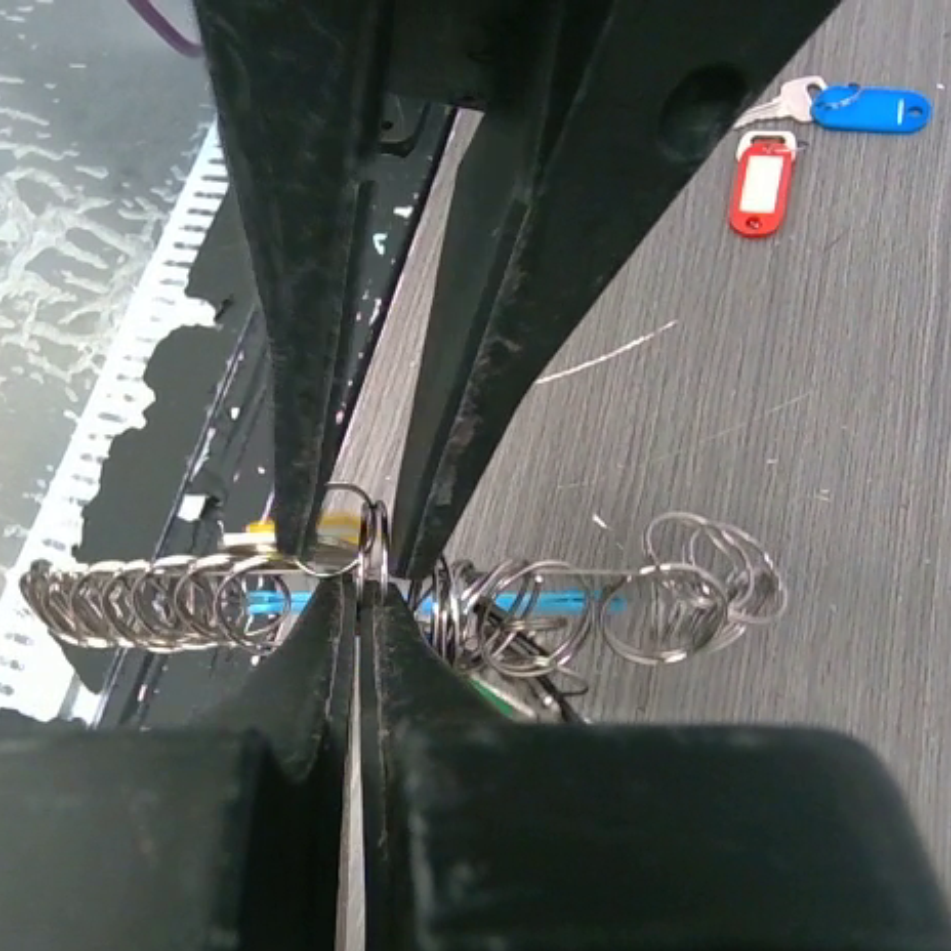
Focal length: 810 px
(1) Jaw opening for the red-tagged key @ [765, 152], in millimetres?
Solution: approximately 23 millimeters
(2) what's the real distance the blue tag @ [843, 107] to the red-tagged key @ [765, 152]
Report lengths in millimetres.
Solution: approximately 44 millimeters
